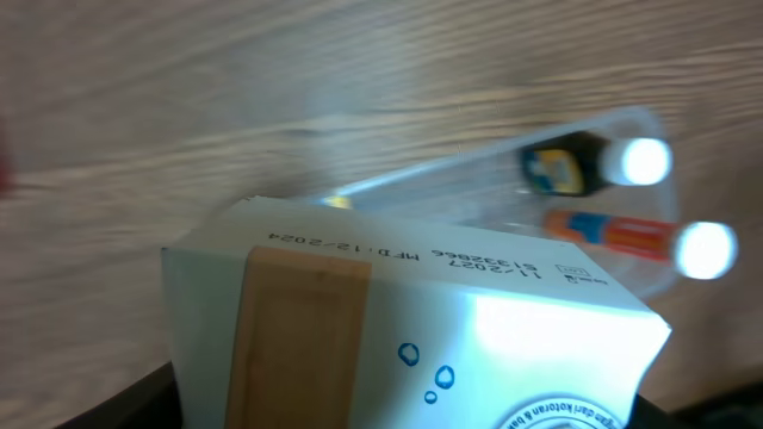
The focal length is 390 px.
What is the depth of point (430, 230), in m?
0.08
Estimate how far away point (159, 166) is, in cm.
29.1
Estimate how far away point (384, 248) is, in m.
0.07
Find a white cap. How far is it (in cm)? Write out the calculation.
Pixel: (637, 159)
Endpoints: (635, 138), (635, 185)
Span in the image = 185 - 138 = 47 px
Physical span ~ 2.9 cm
Distance = focal length * physical span / span in the image = 390 * 2.9 / 47 = 24.1 cm
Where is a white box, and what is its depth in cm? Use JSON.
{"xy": [311, 287], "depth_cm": 5.8}
